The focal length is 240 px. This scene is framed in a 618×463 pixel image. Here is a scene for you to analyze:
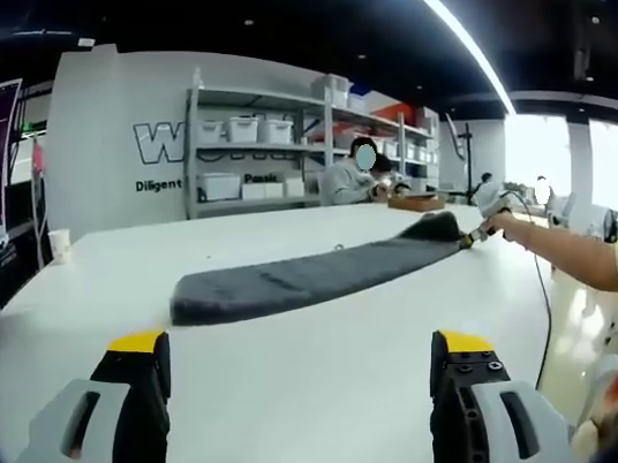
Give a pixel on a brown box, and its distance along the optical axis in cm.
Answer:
(419, 200), 127.8 cm

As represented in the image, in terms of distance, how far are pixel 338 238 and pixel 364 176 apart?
130.0cm

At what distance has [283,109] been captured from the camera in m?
2.878

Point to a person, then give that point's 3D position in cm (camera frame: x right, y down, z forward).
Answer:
(354,176), at (35.4, -42.2, 183.9)

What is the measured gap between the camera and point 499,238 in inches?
26.13

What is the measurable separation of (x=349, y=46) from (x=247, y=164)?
2.069 m

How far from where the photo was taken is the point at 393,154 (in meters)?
3.463

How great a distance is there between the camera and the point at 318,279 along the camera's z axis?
39.6 centimetres

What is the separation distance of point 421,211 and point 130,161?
8.820 ft

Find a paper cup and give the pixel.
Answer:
[59, 245]

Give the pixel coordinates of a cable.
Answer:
(545, 295)

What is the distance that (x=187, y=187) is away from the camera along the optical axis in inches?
95.39

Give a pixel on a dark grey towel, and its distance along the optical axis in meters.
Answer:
(306, 278), 0.399 meters

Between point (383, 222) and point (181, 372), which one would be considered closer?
point (181, 372)

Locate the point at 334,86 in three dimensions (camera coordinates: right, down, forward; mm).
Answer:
(342, -1805, 2669)

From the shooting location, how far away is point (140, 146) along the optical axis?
2039mm

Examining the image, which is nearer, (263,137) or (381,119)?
(263,137)

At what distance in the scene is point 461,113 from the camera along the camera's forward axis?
4577 mm

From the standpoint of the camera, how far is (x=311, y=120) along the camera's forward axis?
124.61 inches

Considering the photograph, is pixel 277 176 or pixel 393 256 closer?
pixel 393 256

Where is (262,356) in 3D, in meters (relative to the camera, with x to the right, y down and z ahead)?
(-0.046, 0.127, 0.223)

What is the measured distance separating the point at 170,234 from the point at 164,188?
1954mm

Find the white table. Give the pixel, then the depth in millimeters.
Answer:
[306, 412], 153 millimeters
